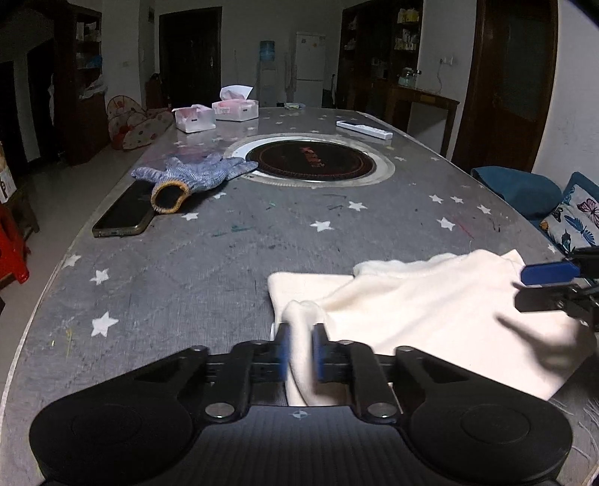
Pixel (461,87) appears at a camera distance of 183.3 cm.
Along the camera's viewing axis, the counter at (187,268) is 23.5 cm out.
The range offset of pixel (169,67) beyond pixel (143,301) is 313.2 cm.
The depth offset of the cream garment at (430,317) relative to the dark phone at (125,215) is -10.8 cm.
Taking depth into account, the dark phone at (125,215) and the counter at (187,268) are 13.7 cm apart.
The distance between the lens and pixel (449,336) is 16.7 cm.
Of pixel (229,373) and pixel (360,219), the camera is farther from pixel (360,219).
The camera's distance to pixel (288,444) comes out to 5.0 cm.
